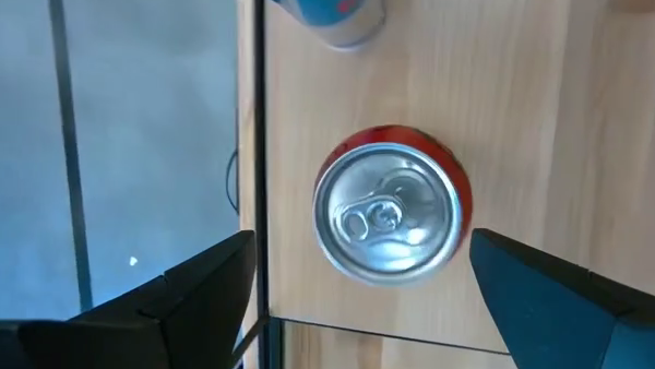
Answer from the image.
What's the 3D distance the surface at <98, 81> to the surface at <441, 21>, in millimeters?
1531 mm

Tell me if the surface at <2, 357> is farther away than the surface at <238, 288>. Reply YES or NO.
NO

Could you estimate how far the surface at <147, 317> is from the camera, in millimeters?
59 mm

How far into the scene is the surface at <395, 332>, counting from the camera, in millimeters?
257 mm

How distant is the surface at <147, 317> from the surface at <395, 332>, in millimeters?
231 mm

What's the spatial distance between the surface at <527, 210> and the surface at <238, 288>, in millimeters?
200 mm

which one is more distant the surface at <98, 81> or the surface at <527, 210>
the surface at <98, 81>

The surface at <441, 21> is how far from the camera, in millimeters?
218 mm

